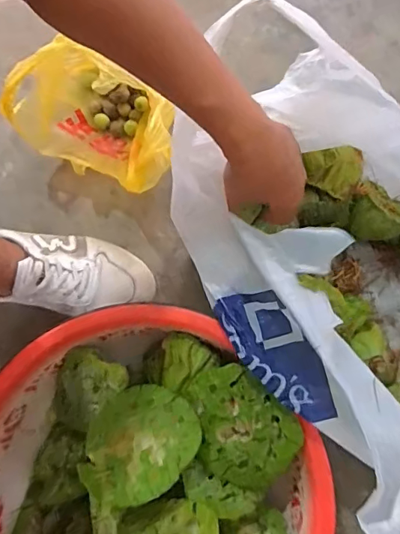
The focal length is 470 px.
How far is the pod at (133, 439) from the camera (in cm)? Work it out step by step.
Opposite edges: (180, 395), (104, 502)
Real size ≈ 12.1 cm
Apparent size = √((180 - 104)² + (502 - 395)²) = 131 px
Depth = focal length × real size / apparent size = 470 × 12.1 / 131 = 43.4 cm
